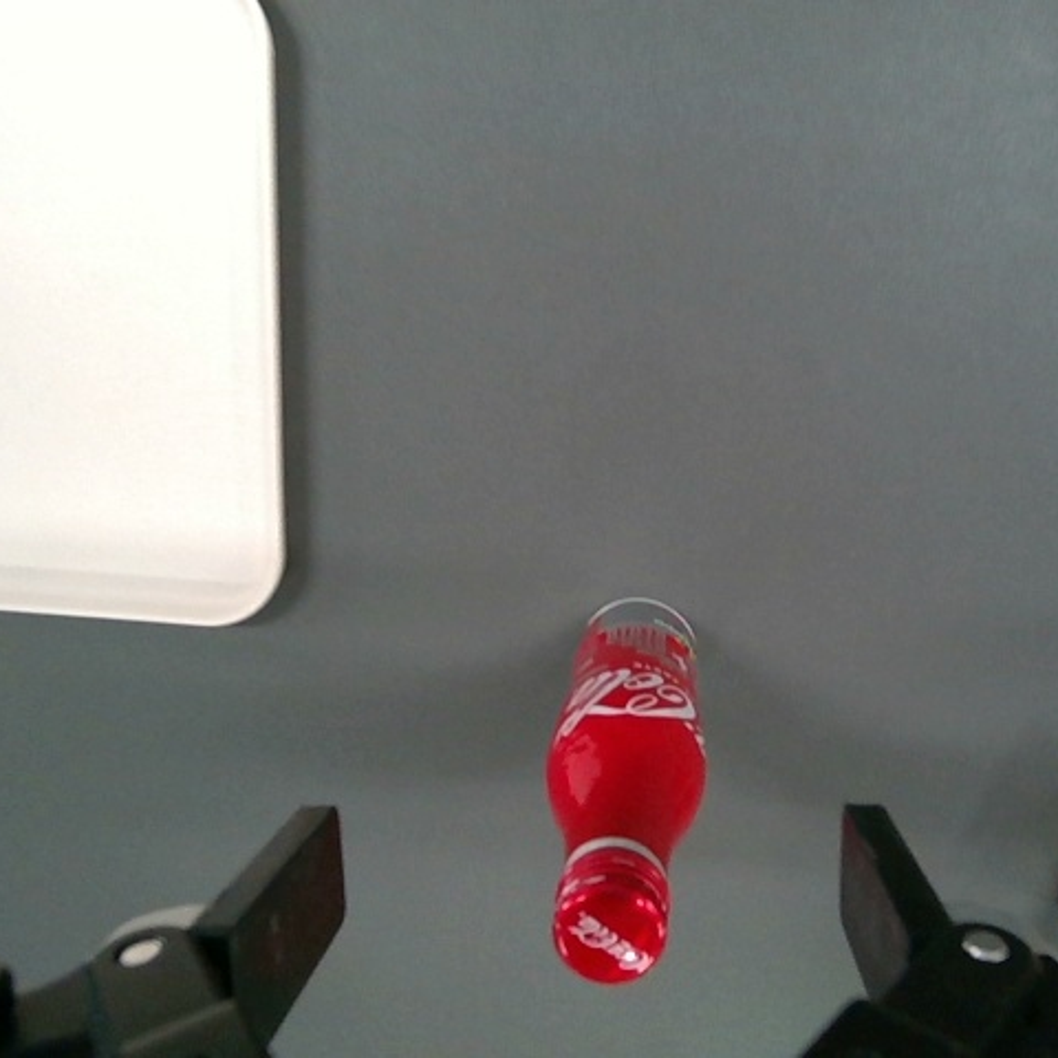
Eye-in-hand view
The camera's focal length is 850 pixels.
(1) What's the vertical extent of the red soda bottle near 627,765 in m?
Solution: 0.183
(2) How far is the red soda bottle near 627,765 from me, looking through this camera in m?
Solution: 0.251
